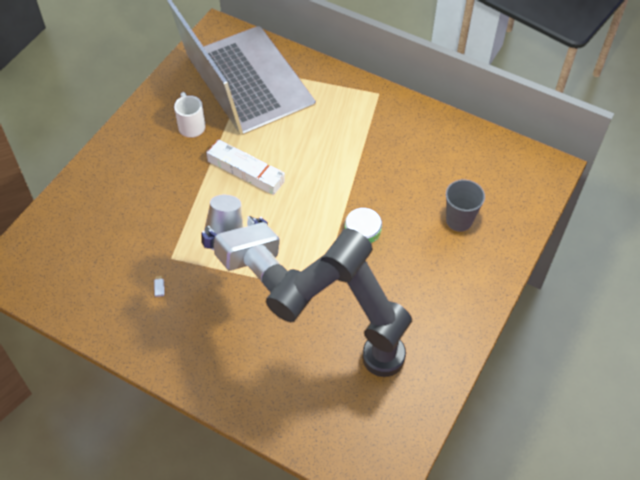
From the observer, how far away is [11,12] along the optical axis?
324.3 cm

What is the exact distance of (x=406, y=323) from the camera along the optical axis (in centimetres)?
178.6

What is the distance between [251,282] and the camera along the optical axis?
2.022m

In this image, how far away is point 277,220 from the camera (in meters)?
2.116

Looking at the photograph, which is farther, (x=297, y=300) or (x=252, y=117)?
(x=252, y=117)

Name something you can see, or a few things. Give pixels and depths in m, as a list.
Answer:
- cup (464, 200): 2.106 m
- box (246, 167): 2.157 m

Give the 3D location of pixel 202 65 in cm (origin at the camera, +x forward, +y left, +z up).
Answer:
(224.8, 29.4, 43.7)

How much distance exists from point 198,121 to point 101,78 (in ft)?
4.061

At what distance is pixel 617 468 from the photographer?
250.3 centimetres

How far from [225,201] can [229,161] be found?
31.6cm

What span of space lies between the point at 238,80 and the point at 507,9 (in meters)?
1.014

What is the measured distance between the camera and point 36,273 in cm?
203.2

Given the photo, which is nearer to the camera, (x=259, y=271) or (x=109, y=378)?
(x=259, y=271)

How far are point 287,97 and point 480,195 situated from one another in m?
0.585

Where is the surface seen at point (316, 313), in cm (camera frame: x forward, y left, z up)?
(197.9, 0.8, -16.2)

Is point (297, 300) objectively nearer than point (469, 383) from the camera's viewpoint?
Yes

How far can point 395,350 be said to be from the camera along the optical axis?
1.848 m

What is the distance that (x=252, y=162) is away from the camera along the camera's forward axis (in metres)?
2.165
